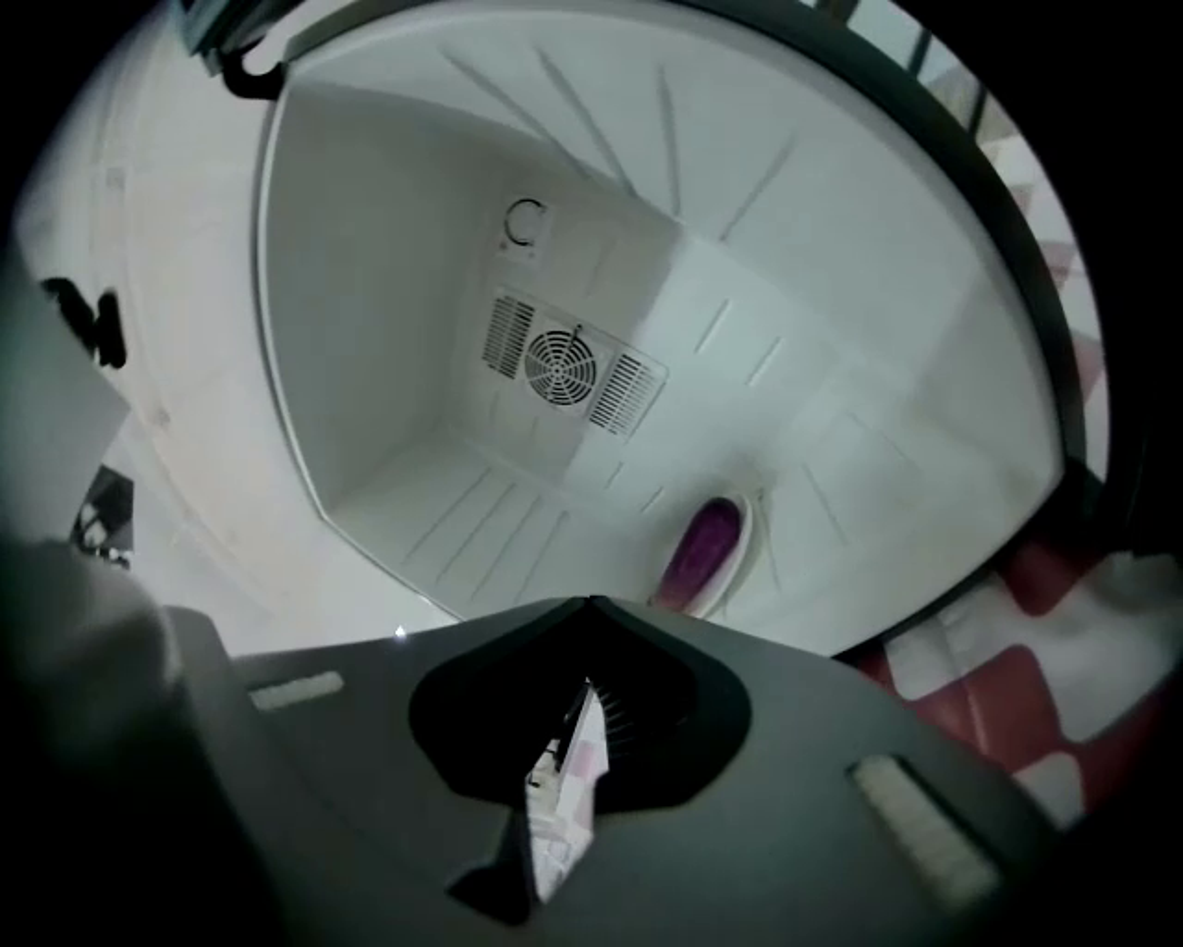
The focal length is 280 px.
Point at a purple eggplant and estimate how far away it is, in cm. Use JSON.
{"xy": [703, 550], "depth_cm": 25.5}
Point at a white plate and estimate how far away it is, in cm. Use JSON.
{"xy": [749, 516], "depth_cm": 25.3}
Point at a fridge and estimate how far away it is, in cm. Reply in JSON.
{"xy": [407, 368], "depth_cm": 25.3}
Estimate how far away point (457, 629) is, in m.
0.069
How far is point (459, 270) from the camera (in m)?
0.233
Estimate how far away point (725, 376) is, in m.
0.251
